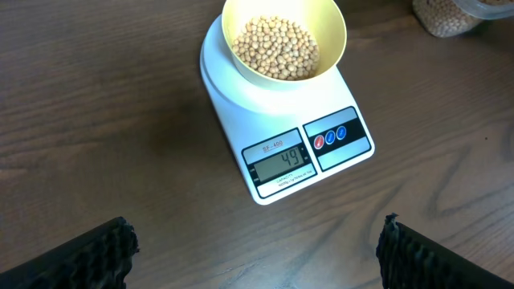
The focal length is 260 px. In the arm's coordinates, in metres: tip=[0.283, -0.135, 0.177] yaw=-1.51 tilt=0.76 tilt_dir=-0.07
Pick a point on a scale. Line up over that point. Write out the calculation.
Scale: pixel (297, 132)
Where the gripper would land: (235, 229)
Error right in the picture ~ 0.061 m
Error up in the picture ~ 0.099 m
Picture right, in the arm's axes = (cos(yaw), sin(yaw)) = (cos(-1.51), sin(-1.51)) = (0.061, -0.998)
Picture up, in the arm's axes = (-sin(yaw), cos(yaw)) = (0.998, 0.061)
Move = error right * picture right + error up * picture up = 0.061 * (0.061, -0.998) + 0.099 * (0.998, 0.061) = (0.103, -0.055) m
Goal = tip + move = (0.283, -0.135) + (0.103, -0.055) = (0.386, -0.190) m
Length of the move = sqrt(0.103**2 + (-0.055)**2) = 0.117 m
Lined up before moving (within 0.02 m)? 0.117 >= 0.02, so no
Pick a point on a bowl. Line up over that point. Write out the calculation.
Bowl: pixel (316, 14)
Where the gripper would land: (235, 229)
Error right in the picture ~ 0.074 m
Error up in the picture ~ 0.216 m
Picture right, in the arm's axes = (cos(yaw), sin(yaw)) = (cos(-1.51), sin(-1.51)) = (0.061, -0.998)
Picture up, in the arm's axes = (-sin(yaw), cos(yaw)) = (0.998, 0.061)
Move = error right * picture right + error up * picture up = 0.074 * (0.061, -0.998) + 0.216 * (0.998, 0.061) = (0.220, -0.061) m
Goal = tip + move = (0.283, -0.135) + (0.220, -0.061) = (0.503, -0.196) m
Length of the move = sqrt(0.220**2 + (-0.061)**2) = 0.228 m
Lined up before moving (within 0.02 m)? 0.228 >= 0.02, so no
